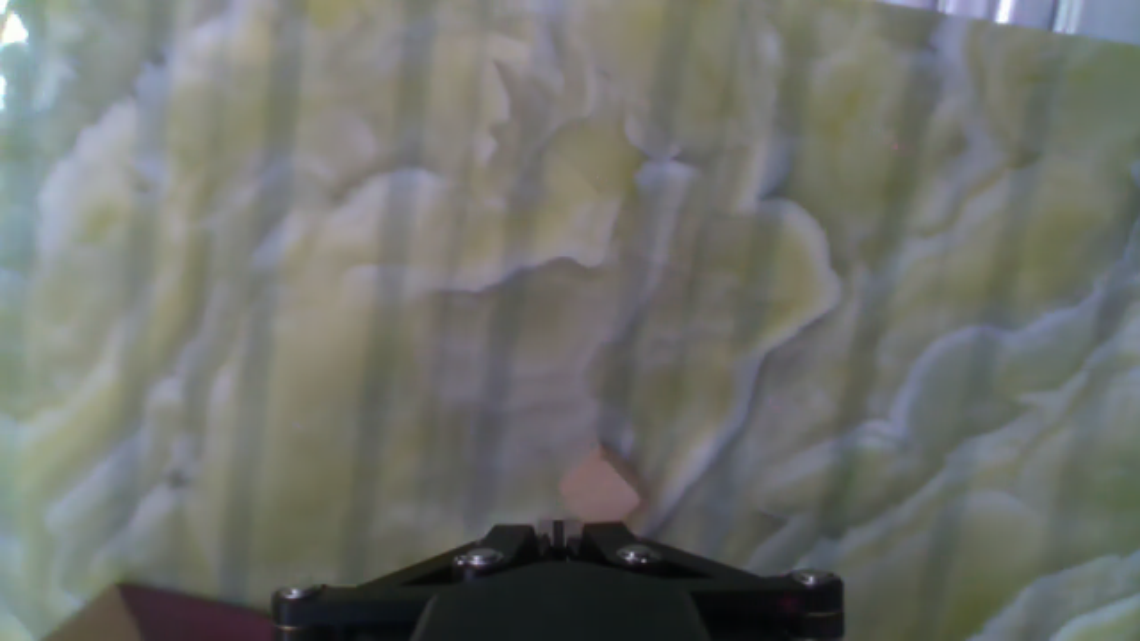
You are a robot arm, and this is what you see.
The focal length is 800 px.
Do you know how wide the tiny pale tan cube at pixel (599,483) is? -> About 1 inch.
